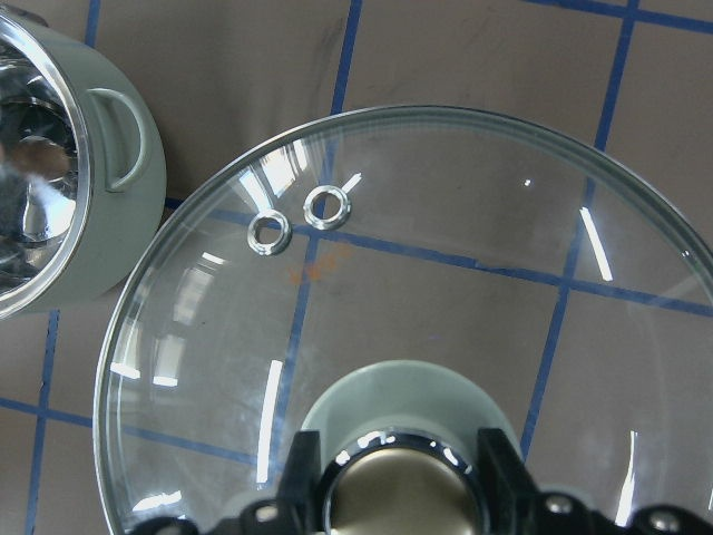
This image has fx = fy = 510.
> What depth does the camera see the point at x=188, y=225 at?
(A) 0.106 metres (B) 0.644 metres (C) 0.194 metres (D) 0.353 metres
(C)
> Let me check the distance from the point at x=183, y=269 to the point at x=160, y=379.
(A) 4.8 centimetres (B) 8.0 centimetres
(A)
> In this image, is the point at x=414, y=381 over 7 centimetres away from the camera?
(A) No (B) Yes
(B)
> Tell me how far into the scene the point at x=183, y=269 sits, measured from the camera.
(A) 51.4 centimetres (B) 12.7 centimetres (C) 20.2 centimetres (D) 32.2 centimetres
(C)
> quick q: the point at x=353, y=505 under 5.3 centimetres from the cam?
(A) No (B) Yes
(A)
